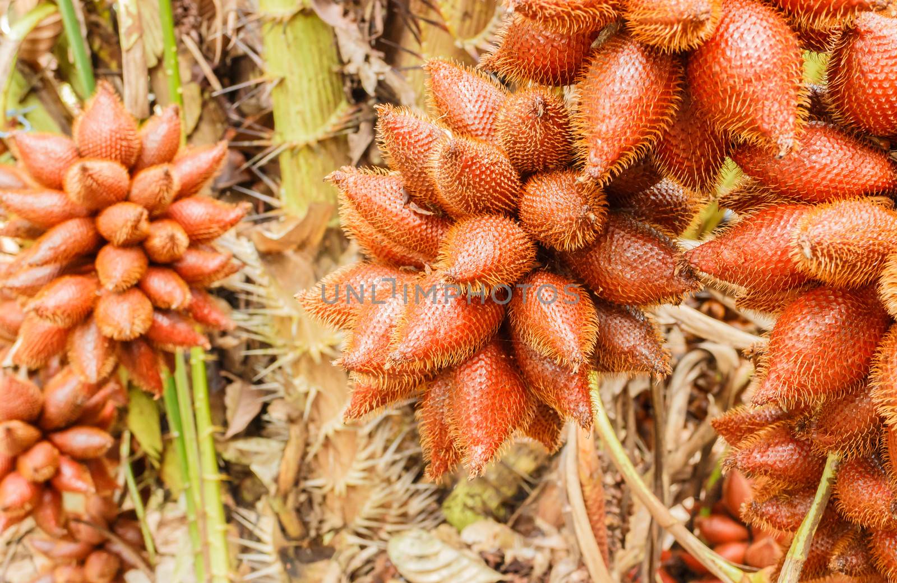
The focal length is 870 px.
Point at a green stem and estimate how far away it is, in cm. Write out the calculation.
Pixel: (210, 472)
Opposite edges: (195, 348), (222, 581)
Apparent size = √((222 - 195)² + (581 - 348)²) = 235 px
Actual size ≈ 18.8 cm
Distance = focal length × actual size / apparent size = 870 × 18.8 / 235 = 69.6 cm
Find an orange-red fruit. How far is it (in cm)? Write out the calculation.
Pixel: (624, 103)
Opposite edges: (596, 180), (646, 46)
Apparent size = √((646 - 596)² + (180 - 46)²) = 143 px
Actual size ≈ 5.7 cm
Distance = focal length × actual size / apparent size = 870 × 5.7 / 143 = 34.7 cm
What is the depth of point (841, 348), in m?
0.347
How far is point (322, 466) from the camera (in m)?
0.701
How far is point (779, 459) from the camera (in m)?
0.402
